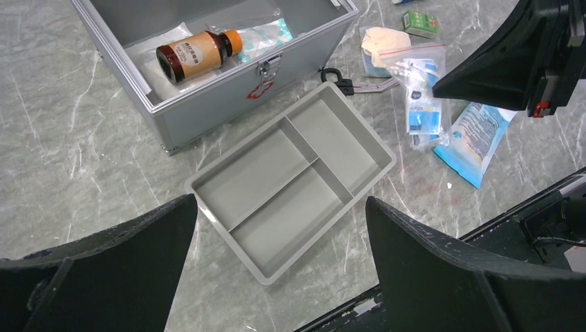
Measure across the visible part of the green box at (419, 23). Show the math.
True size: about 6.2 cm
Edge pixels: (403, 20), (437, 28)
Apparent size = sqrt((437 - 403)^2 + (28 - 20)^2) = 35 px
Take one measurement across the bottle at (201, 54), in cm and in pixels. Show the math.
True size: about 4.1 cm
Edge pixels: (195, 35), (207, 71)
Apparent size = sqrt((207 - 195)^2 + (71 - 35)^2) = 38 px
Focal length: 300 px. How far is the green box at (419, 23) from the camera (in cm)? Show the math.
Depth = focal length * true size / apparent size = 300 * 6.2 / 35 = 53.1 cm
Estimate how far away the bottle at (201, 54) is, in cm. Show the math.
Depth = focal length * true size / apparent size = 300 * 4.1 / 38 = 32.4 cm
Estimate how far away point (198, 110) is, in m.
0.296
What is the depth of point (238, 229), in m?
0.352
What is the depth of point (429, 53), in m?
0.335
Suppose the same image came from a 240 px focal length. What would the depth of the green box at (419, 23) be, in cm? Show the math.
Depth = focal length * true size / apparent size = 240 * 6.2 / 35 = 42.5 cm
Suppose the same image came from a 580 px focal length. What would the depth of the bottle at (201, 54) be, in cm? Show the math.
Depth = focal length * true size / apparent size = 580 * 4.1 / 38 = 62.6 cm
